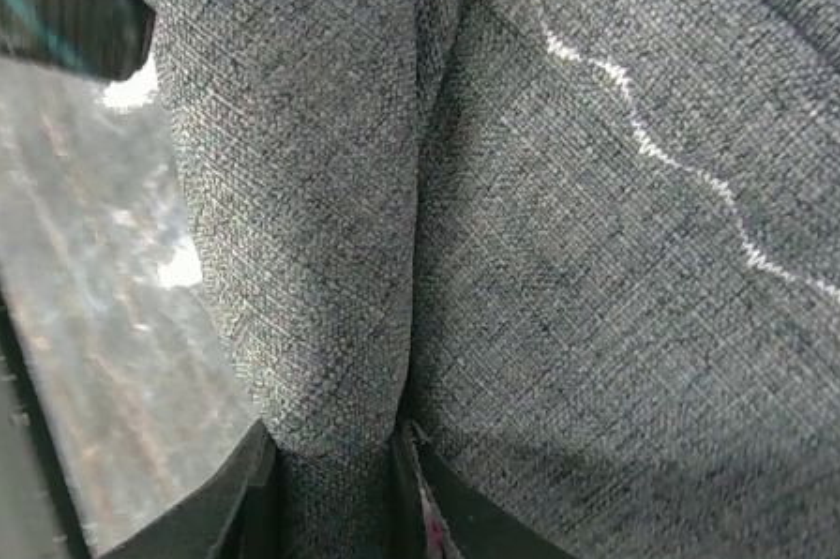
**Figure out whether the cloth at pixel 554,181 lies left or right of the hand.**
right

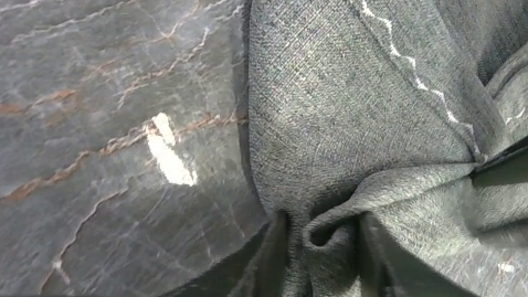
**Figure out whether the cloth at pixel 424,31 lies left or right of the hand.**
right

